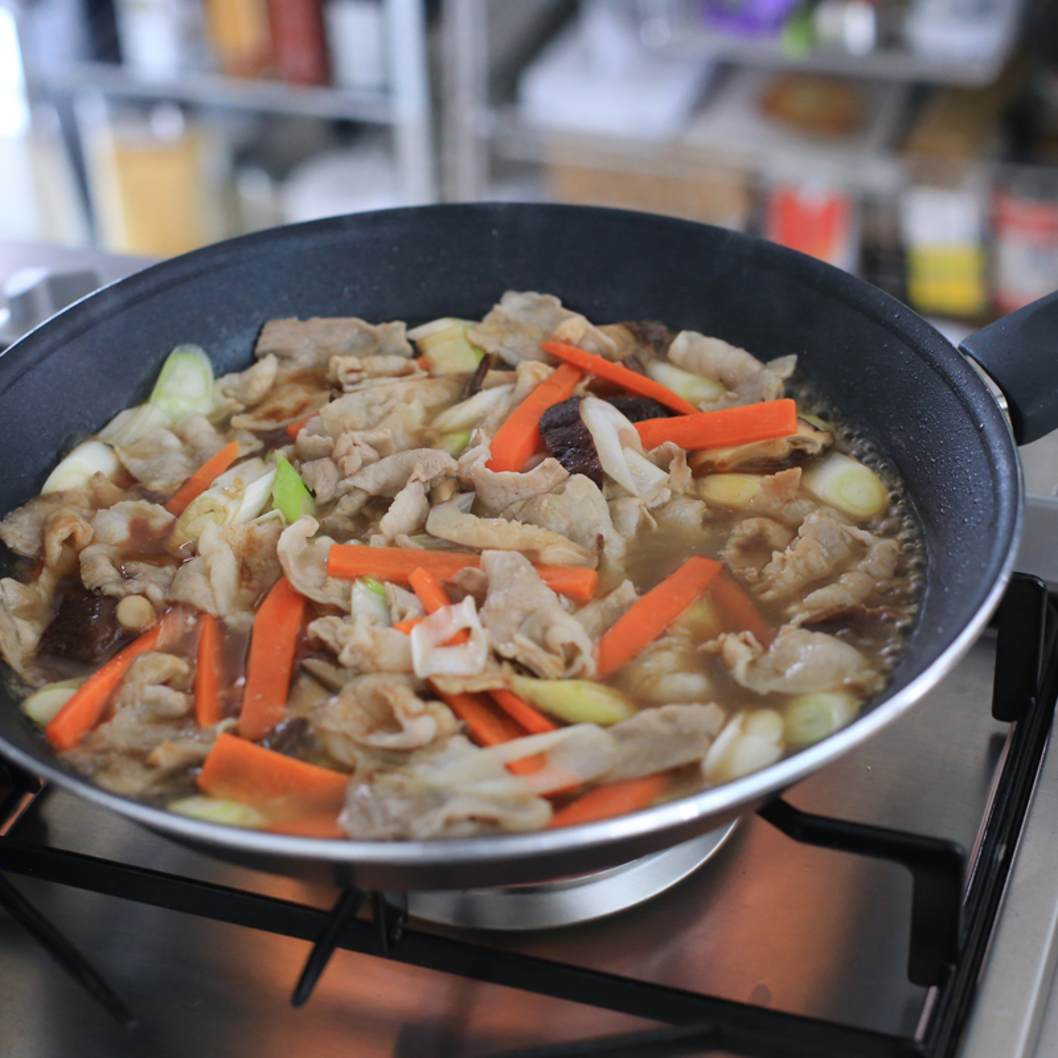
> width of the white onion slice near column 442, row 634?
0.018 m
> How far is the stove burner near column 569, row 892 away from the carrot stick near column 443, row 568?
0.092 m
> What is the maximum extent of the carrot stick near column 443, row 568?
0.071 m
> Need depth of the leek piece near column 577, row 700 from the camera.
0.402 m
